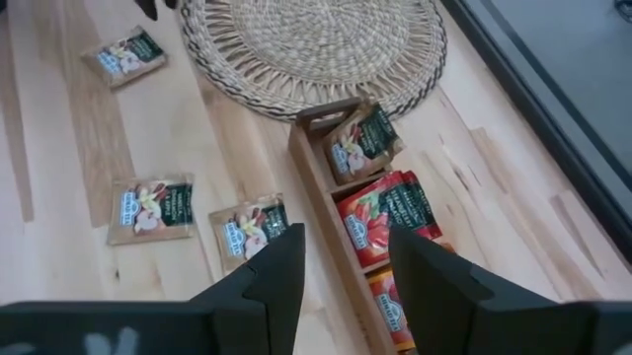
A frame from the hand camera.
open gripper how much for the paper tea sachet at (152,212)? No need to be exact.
About 3 inches across.
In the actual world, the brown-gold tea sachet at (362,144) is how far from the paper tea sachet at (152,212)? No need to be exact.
About 8 inches apart.
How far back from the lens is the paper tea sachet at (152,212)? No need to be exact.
12 inches.
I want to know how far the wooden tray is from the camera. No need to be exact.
13 inches, roughly.
